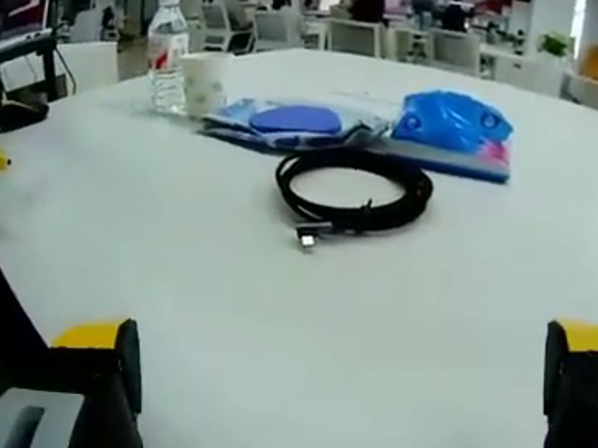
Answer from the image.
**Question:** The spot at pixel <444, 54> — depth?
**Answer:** 2.522 m

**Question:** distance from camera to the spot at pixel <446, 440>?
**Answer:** 0.119 m

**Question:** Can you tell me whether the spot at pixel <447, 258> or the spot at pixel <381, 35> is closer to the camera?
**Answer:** the spot at pixel <447, 258>

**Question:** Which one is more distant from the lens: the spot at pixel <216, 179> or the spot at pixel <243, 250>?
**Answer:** the spot at pixel <216, 179>

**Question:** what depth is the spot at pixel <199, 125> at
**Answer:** 0.420 m

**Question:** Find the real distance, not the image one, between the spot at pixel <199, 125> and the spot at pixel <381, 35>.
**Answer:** 2.533 m

